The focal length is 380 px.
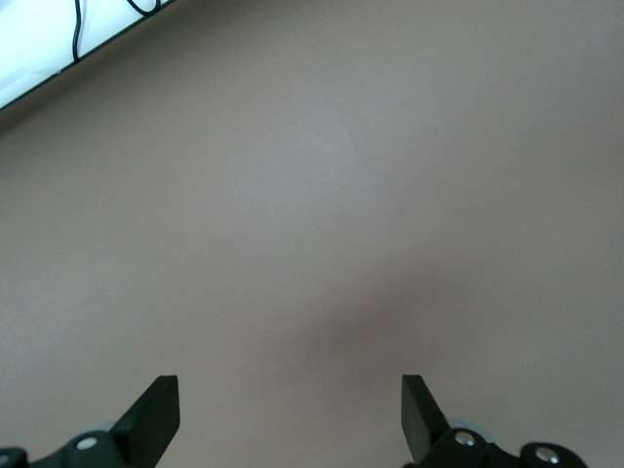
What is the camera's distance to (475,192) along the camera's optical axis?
1.759 feet

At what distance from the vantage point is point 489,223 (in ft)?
1.765

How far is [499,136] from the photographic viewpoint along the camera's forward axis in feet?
1.730

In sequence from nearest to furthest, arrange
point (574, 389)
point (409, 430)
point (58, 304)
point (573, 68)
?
point (409, 430) → point (573, 68) → point (574, 389) → point (58, 304)

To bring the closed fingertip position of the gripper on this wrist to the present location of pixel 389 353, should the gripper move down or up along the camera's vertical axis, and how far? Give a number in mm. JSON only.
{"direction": "down", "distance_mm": 110}

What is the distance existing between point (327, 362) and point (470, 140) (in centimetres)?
38.5

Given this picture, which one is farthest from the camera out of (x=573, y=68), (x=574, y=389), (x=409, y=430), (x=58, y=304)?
(x=58, y=304)

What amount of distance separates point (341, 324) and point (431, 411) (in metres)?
0.455

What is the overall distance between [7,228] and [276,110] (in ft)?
1.532

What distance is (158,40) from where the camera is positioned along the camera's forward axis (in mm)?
552

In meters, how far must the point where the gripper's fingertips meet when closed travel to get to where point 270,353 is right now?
0.434

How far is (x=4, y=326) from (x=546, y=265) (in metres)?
0.845

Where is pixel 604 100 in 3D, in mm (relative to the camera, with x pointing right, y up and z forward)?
(395, 188, 512)

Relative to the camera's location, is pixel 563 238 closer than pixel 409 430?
No

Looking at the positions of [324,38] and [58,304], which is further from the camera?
[58,304]

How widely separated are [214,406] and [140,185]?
0.361 metres

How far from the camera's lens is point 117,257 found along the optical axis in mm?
585

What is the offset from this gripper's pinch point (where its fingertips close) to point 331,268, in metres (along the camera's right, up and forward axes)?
(0.035, 0.017, 0.397)

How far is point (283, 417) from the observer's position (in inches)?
23.05

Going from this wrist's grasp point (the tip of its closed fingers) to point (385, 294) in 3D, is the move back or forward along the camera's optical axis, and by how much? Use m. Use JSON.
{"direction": "forward", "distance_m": 0.393}

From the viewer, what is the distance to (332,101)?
541 millimetres

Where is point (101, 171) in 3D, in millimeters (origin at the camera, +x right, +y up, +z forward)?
(-327, 103, 575)

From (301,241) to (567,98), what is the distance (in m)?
0.420

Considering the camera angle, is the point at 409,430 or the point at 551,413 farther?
the point at 551,413

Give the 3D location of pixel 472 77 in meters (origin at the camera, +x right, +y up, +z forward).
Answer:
(0.220, 0.224, 0.524)

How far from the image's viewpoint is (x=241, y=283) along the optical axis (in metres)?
0.574

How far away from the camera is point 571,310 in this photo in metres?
0.538
